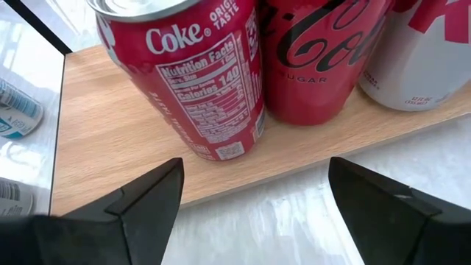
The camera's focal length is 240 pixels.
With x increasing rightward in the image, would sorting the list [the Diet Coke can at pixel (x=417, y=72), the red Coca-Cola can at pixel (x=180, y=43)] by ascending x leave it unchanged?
no
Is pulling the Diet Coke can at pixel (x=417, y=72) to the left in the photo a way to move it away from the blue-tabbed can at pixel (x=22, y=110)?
no
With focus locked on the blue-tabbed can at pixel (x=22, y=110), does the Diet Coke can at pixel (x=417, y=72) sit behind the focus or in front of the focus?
in front of the focus
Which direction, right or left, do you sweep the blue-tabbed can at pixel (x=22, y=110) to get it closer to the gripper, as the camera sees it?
right
